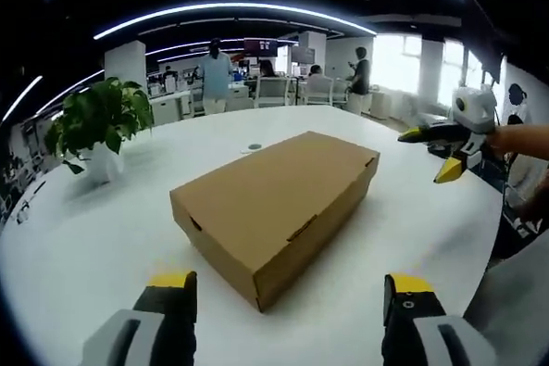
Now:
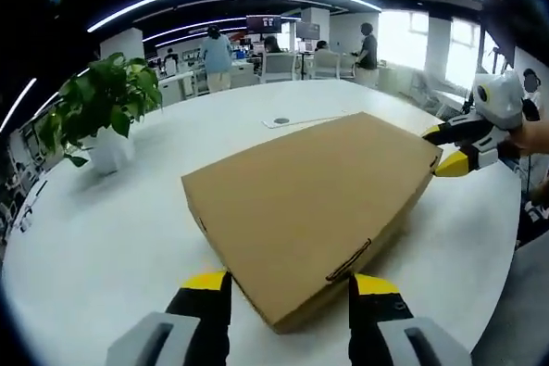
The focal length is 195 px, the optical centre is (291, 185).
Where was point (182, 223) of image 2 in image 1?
[159, 229]
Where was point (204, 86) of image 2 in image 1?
[199, 107]
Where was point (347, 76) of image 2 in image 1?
[340, 101]
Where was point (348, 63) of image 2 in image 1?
[341, 88]
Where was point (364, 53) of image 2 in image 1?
[357, 77]
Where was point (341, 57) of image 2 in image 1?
[334, 82]
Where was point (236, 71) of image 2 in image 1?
[231, 94]
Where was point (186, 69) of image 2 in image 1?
[185, 87]
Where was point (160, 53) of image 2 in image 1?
[161, 68]
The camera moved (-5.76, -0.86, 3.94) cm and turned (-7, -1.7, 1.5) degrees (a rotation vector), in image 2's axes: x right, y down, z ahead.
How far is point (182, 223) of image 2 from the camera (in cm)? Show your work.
Match in image 1: (159, 229)
Lens distortion: too large to triangulate
Depth ≈ 24.1 cm
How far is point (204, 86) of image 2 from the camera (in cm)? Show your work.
Match in image 1: (199, 107)
Lens distortion: too large to triangulate
Depth ≈ 239.2 cm
